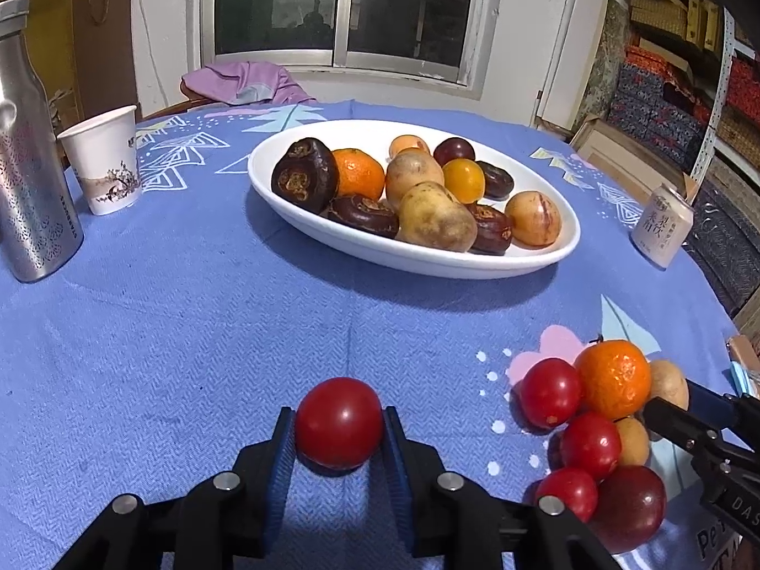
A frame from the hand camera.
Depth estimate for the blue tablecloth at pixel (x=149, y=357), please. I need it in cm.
Close to 14.4 cm.

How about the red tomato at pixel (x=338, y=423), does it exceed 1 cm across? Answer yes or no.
yes

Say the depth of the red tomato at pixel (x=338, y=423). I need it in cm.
About 10.5 cm.

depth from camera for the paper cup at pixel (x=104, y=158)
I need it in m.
It's roughly 0.194 m from the lens.

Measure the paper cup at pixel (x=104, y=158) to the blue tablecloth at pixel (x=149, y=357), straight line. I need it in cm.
roughly 18.4 cm

